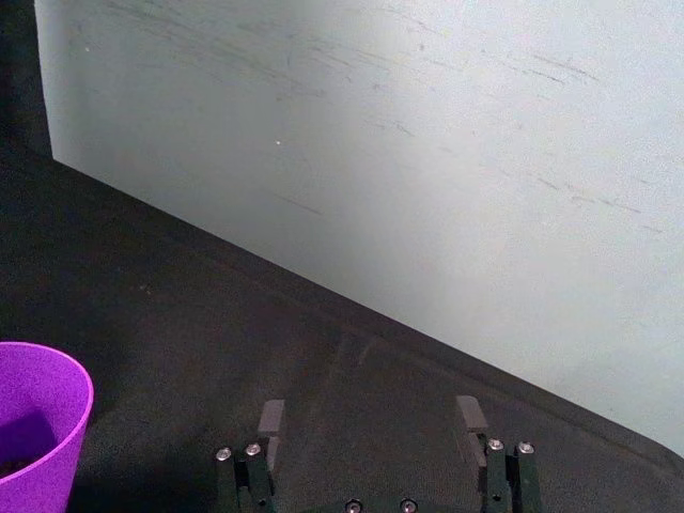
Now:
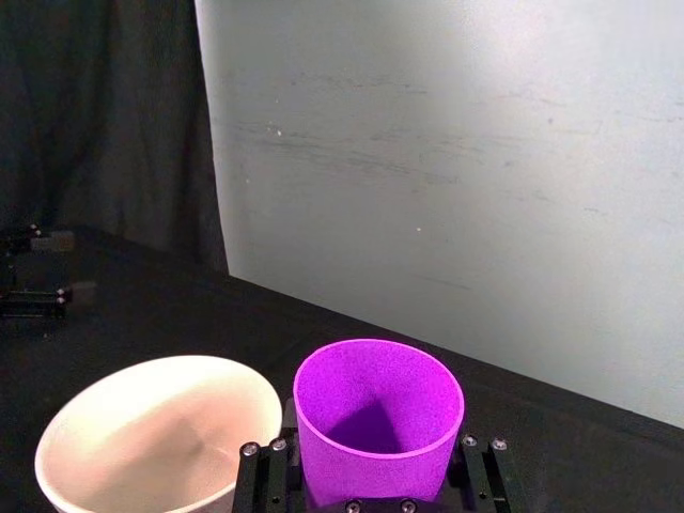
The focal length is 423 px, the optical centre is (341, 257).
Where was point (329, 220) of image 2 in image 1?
[182, 117]
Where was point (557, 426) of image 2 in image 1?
[349, 343]
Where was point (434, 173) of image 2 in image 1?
[301, 82]
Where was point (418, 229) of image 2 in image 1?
[277, 142]
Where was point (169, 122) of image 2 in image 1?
out of view
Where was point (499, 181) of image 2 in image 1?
[365, 103]
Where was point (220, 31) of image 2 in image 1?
out of view
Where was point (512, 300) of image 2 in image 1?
[359, 232]
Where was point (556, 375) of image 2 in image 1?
[388, 309]
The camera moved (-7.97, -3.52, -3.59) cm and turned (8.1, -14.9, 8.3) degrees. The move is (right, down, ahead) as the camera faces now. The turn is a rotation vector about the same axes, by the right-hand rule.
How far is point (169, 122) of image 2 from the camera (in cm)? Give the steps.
Same point in image 1: out of view, so can't triangulate
Estimated depth ≈ 85.0 cm
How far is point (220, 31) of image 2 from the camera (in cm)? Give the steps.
Same point in image 1: out of view, so can't triangulate
Estimated depth ≈ 86.0 cm
